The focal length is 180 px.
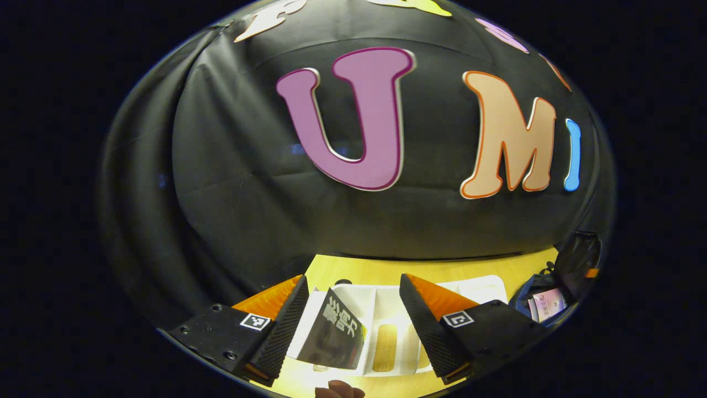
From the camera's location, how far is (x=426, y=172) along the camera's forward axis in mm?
331

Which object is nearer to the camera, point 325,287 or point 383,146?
point 383,146

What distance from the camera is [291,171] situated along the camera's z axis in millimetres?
396

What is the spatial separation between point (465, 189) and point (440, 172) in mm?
77

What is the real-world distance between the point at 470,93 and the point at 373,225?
0.42 m

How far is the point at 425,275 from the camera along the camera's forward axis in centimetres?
47.3

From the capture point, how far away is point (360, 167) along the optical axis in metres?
0.33

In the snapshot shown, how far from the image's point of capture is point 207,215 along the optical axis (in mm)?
393

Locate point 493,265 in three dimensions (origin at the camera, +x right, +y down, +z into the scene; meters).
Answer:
(0.500, 0.254, 0.445)

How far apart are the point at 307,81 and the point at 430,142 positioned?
26.9cm

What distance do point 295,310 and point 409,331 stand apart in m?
0.39

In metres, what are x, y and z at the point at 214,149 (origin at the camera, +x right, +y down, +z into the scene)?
(-0.353, -0.153, 0.324)

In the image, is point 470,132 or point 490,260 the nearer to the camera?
point 470,132

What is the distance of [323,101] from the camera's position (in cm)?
27.8

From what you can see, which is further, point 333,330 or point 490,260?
point 490,260

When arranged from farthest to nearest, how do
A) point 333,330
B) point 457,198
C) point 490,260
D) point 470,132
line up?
point 490,260
point 457,198
point 470,132
point 333,330

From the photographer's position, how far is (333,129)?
1.021ft

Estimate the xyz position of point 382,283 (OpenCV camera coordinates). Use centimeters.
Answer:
(8.4, 26.7, 46.0)

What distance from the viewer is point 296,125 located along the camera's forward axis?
12.58 inches

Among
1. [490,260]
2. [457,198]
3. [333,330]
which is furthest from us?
[490,260]

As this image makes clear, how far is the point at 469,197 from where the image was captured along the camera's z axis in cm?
33.6

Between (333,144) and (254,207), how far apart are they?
0.937ft

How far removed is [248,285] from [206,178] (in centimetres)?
45.5
